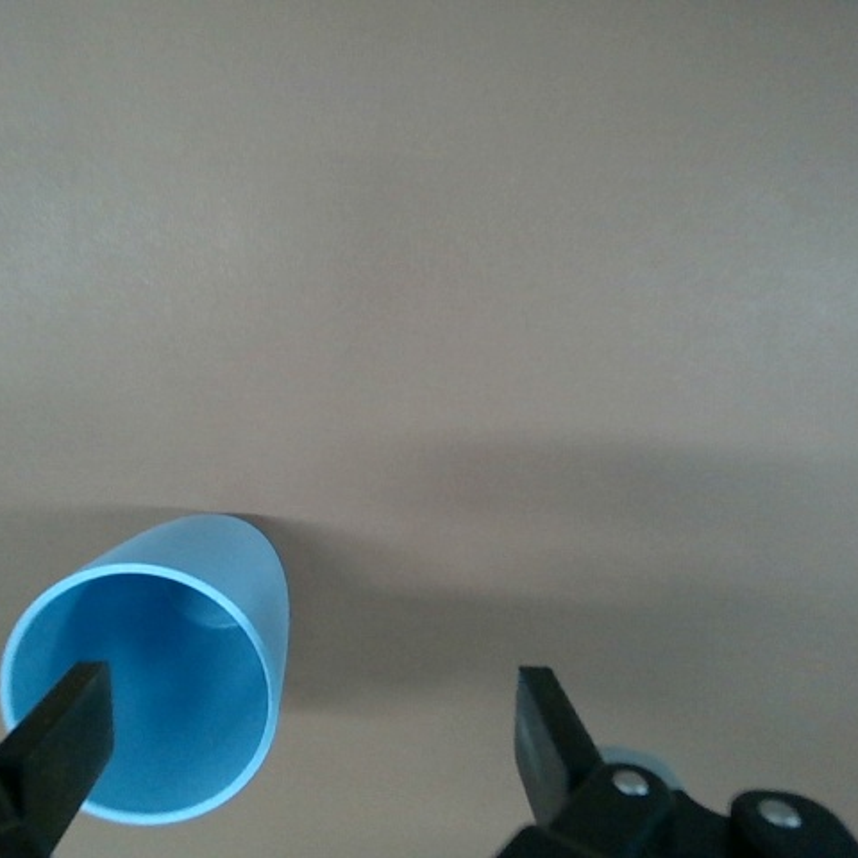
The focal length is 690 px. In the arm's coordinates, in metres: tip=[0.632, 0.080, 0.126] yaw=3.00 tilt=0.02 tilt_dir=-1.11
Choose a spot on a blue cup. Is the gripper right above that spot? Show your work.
Blue cup: at (185, 606)
Where the gripper would land: (340, 542)
Offset right in the picture ≈ -0.069 m
Offset up in the picture ≈ -0.029 m
Picture right, in the arm's axes = (cos(yaw), sin(yaw)) = (cos(3.00), sin(3.00)) = (-0.990, 0.141)
Picture up, in the arm's axes = (-sin(yaw), cos(yaw)) = (-0.141, -0.990)
Move = offset right * picture right + offset up * picture up = -0.069 * (-0.990, 0.141) + (-0.029) * (-0.141, -0.990) = (0.072, 0.019) m
New position = tip + move = (0.632, 0.080) + (0.072, 0.019) = (0.704, 0.099) m
Distance to move = sqrt(0.072^2 + 0.019^2) = 0.074 m
Lined up (within 0.02 m)? 0.074 >= 0.02, so no
